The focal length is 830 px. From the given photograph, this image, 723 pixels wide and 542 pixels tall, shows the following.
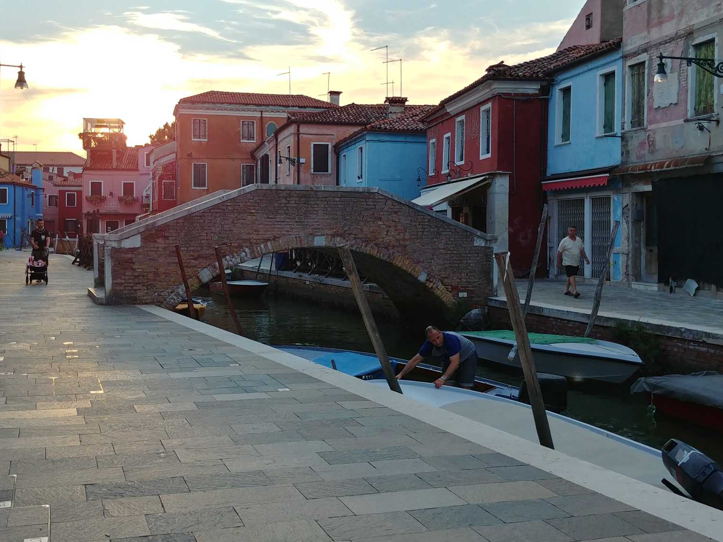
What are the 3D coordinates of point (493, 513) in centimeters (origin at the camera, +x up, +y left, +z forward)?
(-103, -56, 360)

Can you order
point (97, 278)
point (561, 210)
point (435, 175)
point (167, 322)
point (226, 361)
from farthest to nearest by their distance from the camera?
1. point (435, 175)
2. point (561, 210)
3. point (97, 278)
4. point (167, 322)
5. point (226, 361)

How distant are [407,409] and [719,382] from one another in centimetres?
537

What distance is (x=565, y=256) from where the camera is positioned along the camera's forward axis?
17108 mm

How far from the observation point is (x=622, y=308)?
14.6m

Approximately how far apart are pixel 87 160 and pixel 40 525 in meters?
68.8

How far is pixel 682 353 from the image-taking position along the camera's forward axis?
1173 cm

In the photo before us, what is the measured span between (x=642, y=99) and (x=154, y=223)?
1046cm

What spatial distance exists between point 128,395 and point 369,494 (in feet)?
9.49

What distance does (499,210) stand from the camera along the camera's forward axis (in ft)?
70.7

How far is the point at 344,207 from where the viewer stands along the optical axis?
17.8 m

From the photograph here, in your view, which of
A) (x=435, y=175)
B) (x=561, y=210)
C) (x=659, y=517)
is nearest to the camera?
(x=659, y=517)

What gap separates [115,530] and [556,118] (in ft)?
63.5

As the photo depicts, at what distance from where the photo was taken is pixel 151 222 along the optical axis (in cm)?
1601

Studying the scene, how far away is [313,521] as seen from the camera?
3.45 meters

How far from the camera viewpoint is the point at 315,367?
752cm

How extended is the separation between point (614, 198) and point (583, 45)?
6844mm

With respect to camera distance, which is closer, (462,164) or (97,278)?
(97,278)

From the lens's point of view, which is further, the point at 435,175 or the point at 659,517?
the point at 435,175

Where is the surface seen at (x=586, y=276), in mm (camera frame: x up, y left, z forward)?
(-126, -5348, 20128)

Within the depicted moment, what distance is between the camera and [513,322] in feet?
23.1

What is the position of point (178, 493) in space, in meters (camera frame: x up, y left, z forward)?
(-1.01, 0.83, 3.78)

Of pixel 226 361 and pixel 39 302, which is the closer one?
pixel 226 361
